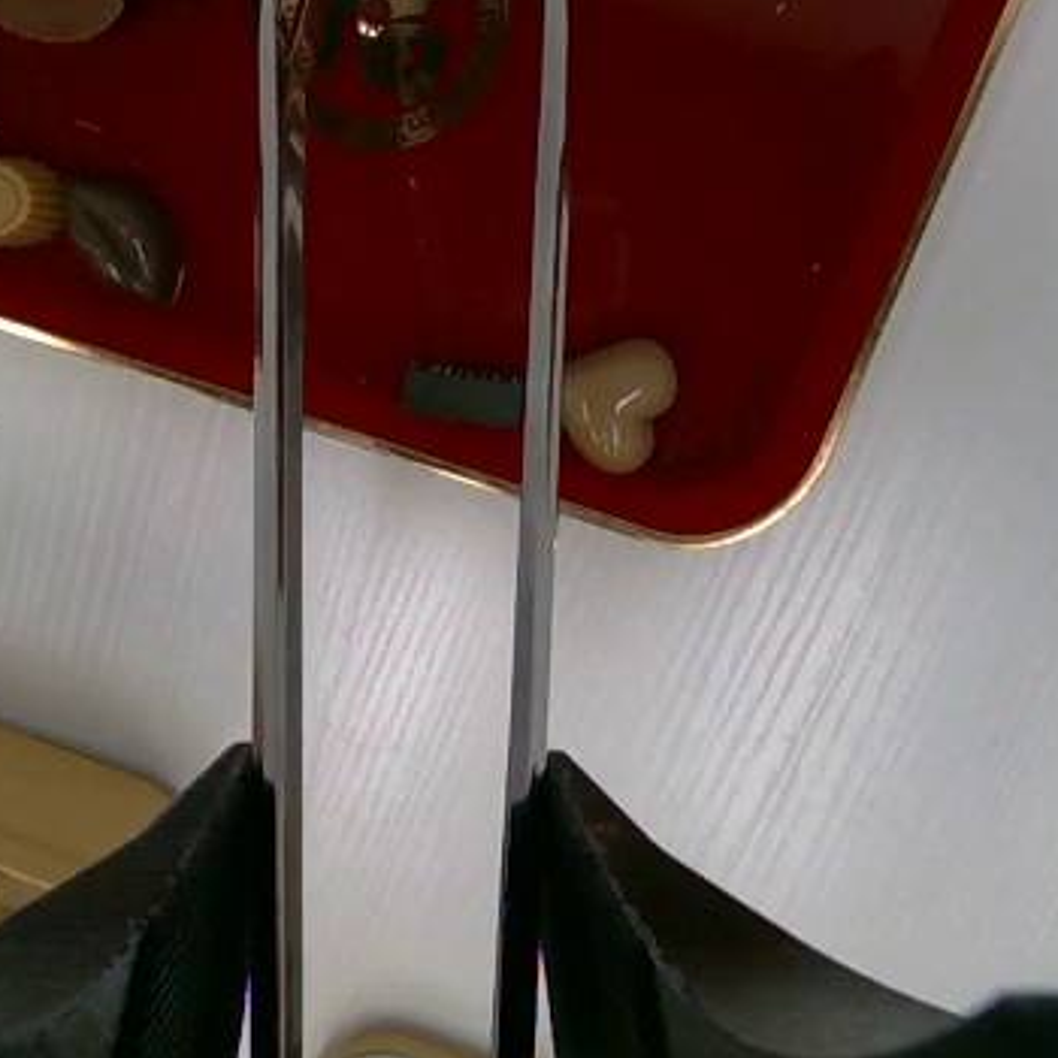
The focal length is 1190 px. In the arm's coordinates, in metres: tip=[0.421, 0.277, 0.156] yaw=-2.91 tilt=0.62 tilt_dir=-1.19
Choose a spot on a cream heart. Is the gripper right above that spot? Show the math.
Cream heart: pixel (624, 400)
Going straight down, the gripper lands at: (468, 555)
Error right in the image ≈ 0.033 m
Error up in the image ≈ 0.037 m
Image right, in the arm's axes = (cos(yaw), sin(yaw)) = (cos(-2.91), sin(-2.91)) = (-0.973, -0.230)
Image up, in the arm's axes = (-sin(yaw), cos(yaw)) = (0.230, -0.973)
Move = error right · image right + error up · image up = 0.033 · (-0.973, -0.230) + 0.037 · (0.230, -0.973) = (-0.024, -0.044) m
Target = tip + move = (0.421, 0.277) + (-0.024, -0.044) = (0.397, 0.233) m
Length of the move = √((-0.024)² + (-0.044)²) = 0.050 m
Lined up (within 0.02 m)? 0.050 ≥ 0.02, so no
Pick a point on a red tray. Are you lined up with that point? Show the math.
Red tray: pixel (751, 207)
Going straight down, the gripper lands at: (468, 555)
Error right in the image ≈ 0.058 m
Error up in the image ≈ 0.078 m
Image right, in the arm's axes = (cos(yaw), sin(yaw)) = (cos(-2.91), sin(-2.91)) = (-0.973, -0.230)
Image up, in the arm's axes = (-sin(yaw), cos(yaw)) = (0.230, -0.973)
Move = error right · image right + error up · image up = 0.058 · (-0.973, -0.230) + 0.078 · (0.230, -0.973) = (-0.038, -0.089) m
Target = tip + move = (0.421, 0.277) + (-0.038, -0.089) = (0.383, 0.188) m
Length of the move = √((-0.038)² + (-0.089)²) = 0.097 m
Lined up (within 0.02 m)? 0.097 ≥ 0.02, so no
